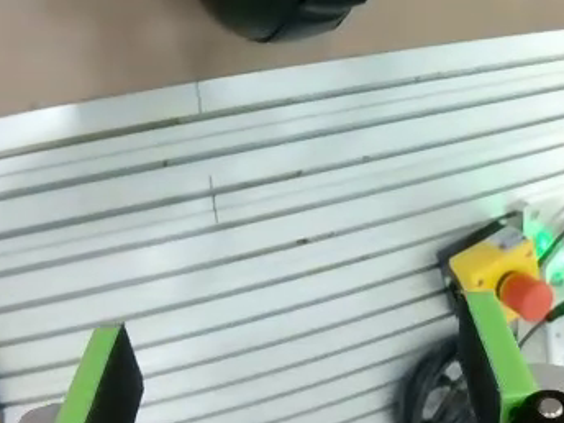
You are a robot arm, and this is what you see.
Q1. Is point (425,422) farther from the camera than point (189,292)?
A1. Yep

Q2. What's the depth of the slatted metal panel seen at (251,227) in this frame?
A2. 18.8in

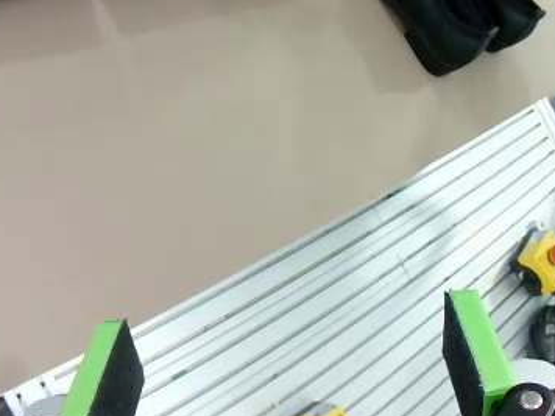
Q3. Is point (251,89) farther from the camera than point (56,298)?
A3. Yep

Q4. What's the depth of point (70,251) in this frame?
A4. 18.0in

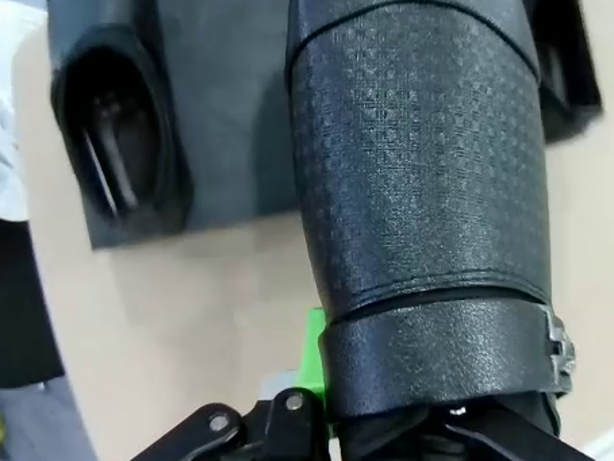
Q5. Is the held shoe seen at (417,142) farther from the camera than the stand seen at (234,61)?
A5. Nope

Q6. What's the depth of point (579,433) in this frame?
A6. 16.8in

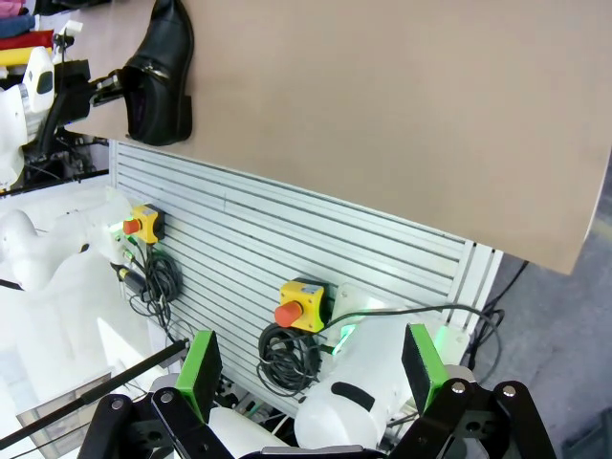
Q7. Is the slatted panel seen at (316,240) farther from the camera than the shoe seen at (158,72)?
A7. Yep

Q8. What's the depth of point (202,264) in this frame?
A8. 32.4in

